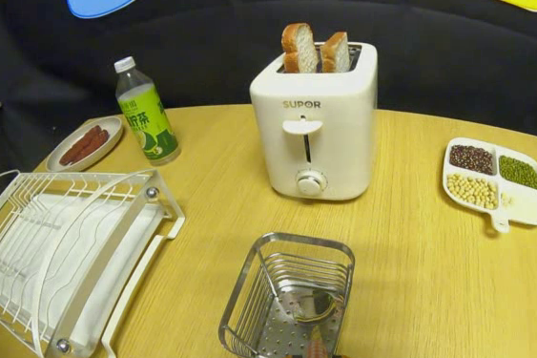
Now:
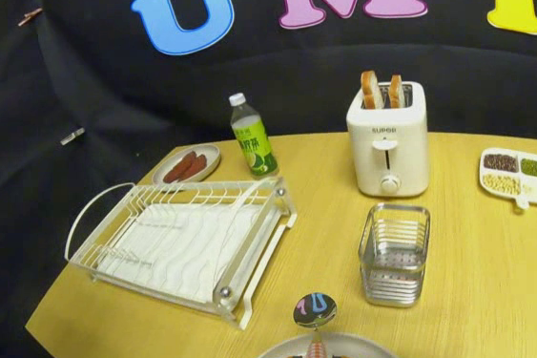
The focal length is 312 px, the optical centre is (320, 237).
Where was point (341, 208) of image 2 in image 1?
[244, 213]
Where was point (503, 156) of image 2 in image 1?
[475, 149]
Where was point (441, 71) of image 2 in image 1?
[408, 38]
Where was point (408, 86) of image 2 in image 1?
[357, 47]
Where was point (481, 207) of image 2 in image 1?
[441, 222]
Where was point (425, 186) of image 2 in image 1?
[365, 187]
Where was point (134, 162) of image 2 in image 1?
[51, 137]
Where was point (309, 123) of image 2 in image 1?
[236, 92]
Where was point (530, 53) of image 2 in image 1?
[523, 31]
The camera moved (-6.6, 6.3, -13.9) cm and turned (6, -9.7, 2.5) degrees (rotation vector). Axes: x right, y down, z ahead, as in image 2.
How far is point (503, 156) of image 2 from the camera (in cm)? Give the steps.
Same point in image 1: (475, 149)
Lens distortion: too large to triangulate
Depth ~ 50.7 cm
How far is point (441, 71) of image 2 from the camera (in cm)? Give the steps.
Same point in image 1: (408, 38)
Lens distortion: too large to triangulate
Depth ~ 60.5 cm
